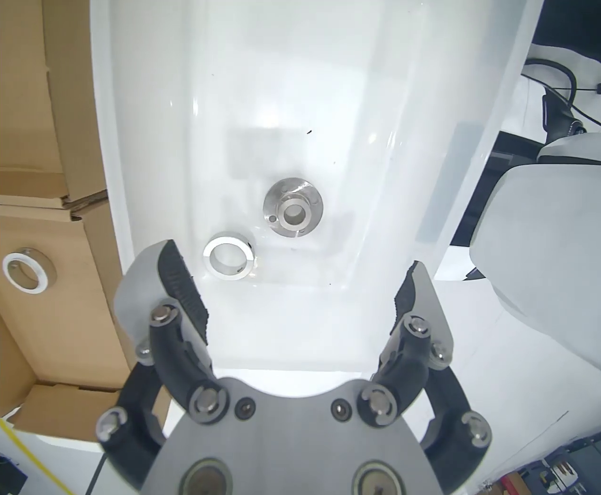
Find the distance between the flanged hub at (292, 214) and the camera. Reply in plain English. 19.9 centimetres or so.
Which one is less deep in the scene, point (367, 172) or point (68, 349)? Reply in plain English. The nearer one is point (367, 172).
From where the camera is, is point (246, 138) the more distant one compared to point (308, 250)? No.
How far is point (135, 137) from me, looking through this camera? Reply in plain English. Maybe 17.7 centimetres.
